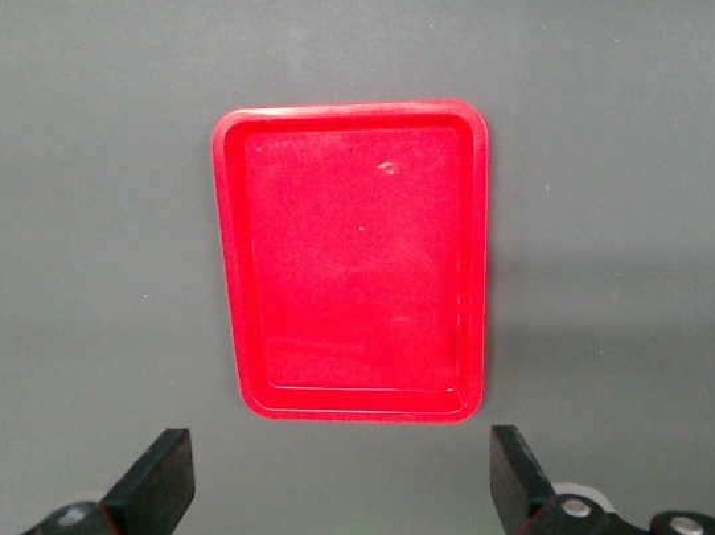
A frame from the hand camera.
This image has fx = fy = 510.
(1) how far away is point (352,68) from the camera in this shot
(A) 266.2 centimetres
(B) 151.6 centimetres
(C) 49.2 centimetres
(D) 86.4 centimetres
Solution: (C)
(2) Has point (346,138) got more than 20 centimetres of space between it and the camera?
(A) No
(B) Yes
Solution: (B)
(3) what is the distance from camera to point (251,474) minus the distance to point (348,226)
(A) 4.9 centimetres
(B) 9.9 centimetres
Solution: (B)
(4) In three-dimensional space, how far apart are point (251,474) and point (444,399)?
(A) 12.9 centimetres
(B) 26.2 centimetres
(C) 53.5 centimetres
(D) 6.3 centimetres
Solution: (B)
(5) From where this photo was taken, how far away is point (448,443)?
(A) 58.5 centimetres
(B) 36.2 centimetres
Solution: (A)
(6) In this photo, does point (444,399) lie less than 100 centimetres from the point the shot was taken from?
(A) No
(B) Yes
Solution: (B)
(7) From where this photo was taken, how far away is point (68,124)?
(A) 54.6 centimetres
(B) 27.3 centimetres
Solution: (A)
(8) Calculate the distance from point (352,68) to point (348,226).
(A) 15.5 centimetres
(B) 7.9 centimetres
Solution: (A)
